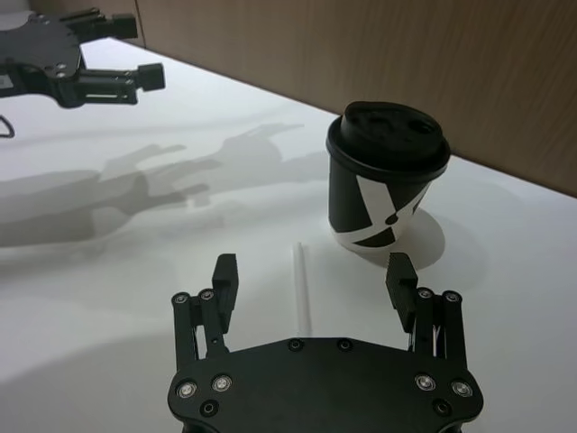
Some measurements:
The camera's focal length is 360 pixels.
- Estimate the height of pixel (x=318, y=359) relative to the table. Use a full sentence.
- Relative to the table, the height of pixel (x=318, y=359) is 6 inches.
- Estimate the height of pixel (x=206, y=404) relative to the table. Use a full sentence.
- Measured up from the table, pixel (x=206, y=404) is at 5 inches.
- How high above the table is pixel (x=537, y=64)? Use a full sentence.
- Relative to the table, the height of pixel (x=537, y=64) is 5 inches.
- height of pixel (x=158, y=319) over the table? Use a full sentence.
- Relative to the table, the height of pixel (x=158, y=319) is 0 inches.
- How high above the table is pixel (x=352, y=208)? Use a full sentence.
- Measured up from the table, pixel (x=352, y=208) is at 2 inches.
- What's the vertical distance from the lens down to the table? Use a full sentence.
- The camera is 9 inches above the table.
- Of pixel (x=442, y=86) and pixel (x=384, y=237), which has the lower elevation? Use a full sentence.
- Of pixel (x=442, y=86) and pixel (x=384, y=237), pixel (x=384, y=237) is lower.
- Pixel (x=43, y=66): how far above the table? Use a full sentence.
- Relative to the table, the height of pixel (x=43, y=66) is 5 inches.
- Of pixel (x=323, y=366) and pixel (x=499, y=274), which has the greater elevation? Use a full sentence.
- The one that's higher is pixel (x=323, y=366).
